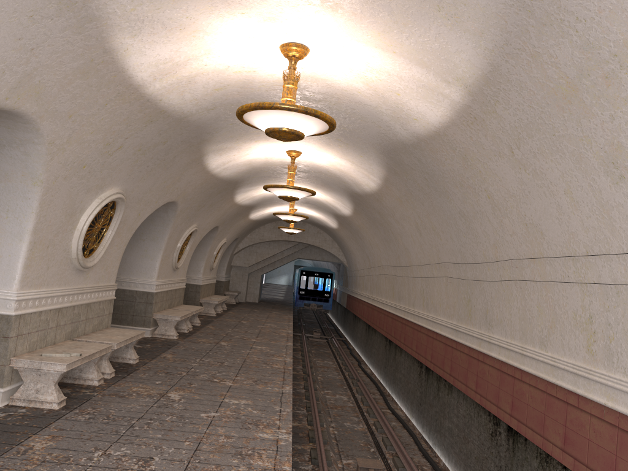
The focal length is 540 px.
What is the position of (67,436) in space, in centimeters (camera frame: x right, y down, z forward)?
(-232, 189, 510)

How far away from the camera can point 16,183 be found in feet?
18.5

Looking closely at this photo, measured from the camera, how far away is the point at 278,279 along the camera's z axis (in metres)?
62.2

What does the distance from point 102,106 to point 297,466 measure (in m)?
5.54

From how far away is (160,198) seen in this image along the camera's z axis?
9621 mm

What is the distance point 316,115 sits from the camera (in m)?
5.07

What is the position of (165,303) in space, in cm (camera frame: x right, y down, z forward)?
(-355, 163, 1298)

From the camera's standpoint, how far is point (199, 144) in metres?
8.47

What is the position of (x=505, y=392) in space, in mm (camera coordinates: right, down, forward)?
(2251, 1846, 6409)

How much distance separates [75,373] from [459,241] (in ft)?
18.2

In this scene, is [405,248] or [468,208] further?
[405,248]

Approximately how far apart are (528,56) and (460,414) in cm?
589

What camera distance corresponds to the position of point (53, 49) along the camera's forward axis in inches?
166

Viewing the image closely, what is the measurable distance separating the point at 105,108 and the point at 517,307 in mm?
4982

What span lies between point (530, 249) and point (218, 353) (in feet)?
22.5

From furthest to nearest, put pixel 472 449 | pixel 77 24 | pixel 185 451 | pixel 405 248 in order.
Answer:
1. pixel 405 248
2. pixel 472 449
3. pixel 185 451
4. pixel 77 24

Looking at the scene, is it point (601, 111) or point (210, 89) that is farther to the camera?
point (210, 89)

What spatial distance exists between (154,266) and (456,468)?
24.0ft

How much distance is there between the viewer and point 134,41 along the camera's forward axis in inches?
187

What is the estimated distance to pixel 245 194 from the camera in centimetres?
1465

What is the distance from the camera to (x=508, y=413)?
6240 millimetres

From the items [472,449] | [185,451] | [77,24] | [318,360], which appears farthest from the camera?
[318,360]

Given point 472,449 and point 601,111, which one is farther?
point 472,449
